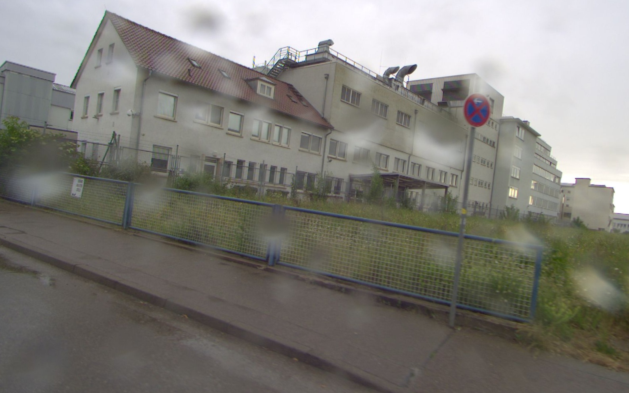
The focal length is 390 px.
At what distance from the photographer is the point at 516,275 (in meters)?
5.54

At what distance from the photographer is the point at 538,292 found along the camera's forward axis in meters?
4.99

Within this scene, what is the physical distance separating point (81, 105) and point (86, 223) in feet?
76.7

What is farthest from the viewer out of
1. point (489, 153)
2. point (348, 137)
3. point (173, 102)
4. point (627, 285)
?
point (489, 153)

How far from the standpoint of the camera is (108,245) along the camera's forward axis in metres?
7.50

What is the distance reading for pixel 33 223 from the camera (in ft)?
29.1

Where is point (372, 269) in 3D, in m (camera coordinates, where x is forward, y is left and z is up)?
(6.29, -0.95, -1.13)

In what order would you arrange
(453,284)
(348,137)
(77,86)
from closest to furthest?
(453,284) → (77,86) → (348,137)

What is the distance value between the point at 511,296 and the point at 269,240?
3.97 meters

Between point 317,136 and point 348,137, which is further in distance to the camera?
point 348,137

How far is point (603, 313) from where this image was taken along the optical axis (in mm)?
5740

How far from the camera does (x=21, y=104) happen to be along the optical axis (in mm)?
59694

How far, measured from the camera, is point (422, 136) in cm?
4581

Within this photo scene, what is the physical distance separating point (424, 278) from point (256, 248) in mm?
3149

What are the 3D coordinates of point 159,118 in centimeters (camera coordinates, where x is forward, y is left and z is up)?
(2353, 911, 441)

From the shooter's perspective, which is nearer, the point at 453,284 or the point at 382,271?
the point at 453,284

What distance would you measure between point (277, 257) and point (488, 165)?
202ft

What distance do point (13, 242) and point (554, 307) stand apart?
8.75 metres

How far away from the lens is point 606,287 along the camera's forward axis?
592 centimetres

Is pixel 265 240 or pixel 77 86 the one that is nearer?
pixel 265 240

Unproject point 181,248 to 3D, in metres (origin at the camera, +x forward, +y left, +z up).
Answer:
(7.93, 2.65, -1.01)

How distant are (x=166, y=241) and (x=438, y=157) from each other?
4470 cm

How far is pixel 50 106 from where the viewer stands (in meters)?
62.6
